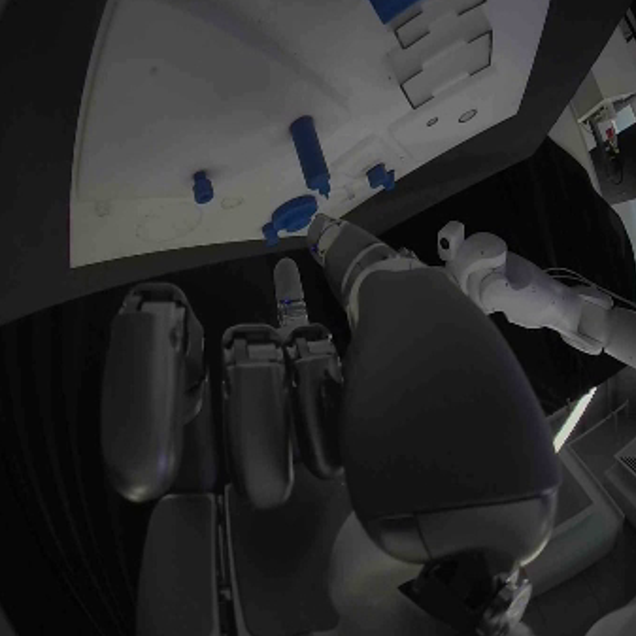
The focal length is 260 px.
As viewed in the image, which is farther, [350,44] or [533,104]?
[533,104]

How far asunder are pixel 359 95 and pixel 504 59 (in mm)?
140

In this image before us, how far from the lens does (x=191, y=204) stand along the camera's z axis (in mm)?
201

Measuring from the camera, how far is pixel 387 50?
12.0 cm

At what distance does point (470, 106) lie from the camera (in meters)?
0.191

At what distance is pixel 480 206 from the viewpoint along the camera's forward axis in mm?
983

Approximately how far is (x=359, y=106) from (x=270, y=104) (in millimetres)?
82

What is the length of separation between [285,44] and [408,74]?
78 mm

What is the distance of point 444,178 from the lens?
17.59 inches

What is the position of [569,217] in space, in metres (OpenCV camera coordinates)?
(1.289, -0.410, 0.855)

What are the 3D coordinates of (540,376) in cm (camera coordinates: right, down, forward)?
(115.2, 26.7, 98.8)

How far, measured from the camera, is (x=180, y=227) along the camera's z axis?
0.225 meters

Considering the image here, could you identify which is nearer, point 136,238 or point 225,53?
point 225,53

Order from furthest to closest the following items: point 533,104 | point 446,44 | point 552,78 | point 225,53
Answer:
point 533,104 > point 552,78 > point 446,44 > point 225,53

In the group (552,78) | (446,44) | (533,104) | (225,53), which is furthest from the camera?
(533,104)

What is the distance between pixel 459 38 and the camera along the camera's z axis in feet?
0.323

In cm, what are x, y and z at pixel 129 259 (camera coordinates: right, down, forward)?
(-20.8, -4.7, 23.5)

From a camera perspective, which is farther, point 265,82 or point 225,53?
point 265,82

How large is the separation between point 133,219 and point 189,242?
91 millimetres

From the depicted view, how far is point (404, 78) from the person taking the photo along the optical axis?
0.125 meters

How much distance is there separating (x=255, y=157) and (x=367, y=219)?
40.0cm

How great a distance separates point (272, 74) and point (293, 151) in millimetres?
87

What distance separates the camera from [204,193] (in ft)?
0.488
